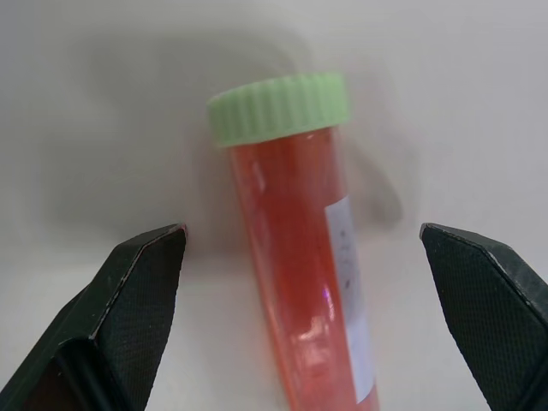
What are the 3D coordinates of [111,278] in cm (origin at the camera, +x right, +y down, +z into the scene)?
(-3.1, 1.3, 6.5)

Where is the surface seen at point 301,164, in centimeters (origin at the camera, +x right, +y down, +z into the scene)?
(0.7, -1.0, 8.0)

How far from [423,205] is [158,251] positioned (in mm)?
84

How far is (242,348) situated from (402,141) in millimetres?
81

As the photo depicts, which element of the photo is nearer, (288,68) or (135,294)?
(135,294)

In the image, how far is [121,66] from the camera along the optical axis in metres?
0.089

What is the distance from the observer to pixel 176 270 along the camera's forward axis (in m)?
0.089

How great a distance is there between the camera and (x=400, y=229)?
0.110m

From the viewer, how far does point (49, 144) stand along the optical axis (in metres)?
0.092

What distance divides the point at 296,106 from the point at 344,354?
0.070 m

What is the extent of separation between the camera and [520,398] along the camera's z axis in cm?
6.2

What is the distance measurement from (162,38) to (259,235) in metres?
0.059

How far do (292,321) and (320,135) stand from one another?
0.169ft

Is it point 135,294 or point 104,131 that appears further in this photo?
point 104,131

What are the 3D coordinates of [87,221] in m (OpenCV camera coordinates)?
(-0.054, 0.004, 0.098)

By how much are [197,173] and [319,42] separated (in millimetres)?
52

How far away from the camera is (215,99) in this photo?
0.257ft

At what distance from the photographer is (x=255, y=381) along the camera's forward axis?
0.105 meters

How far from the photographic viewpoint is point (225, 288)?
0.100 m

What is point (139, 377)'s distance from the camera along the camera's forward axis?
68 mm
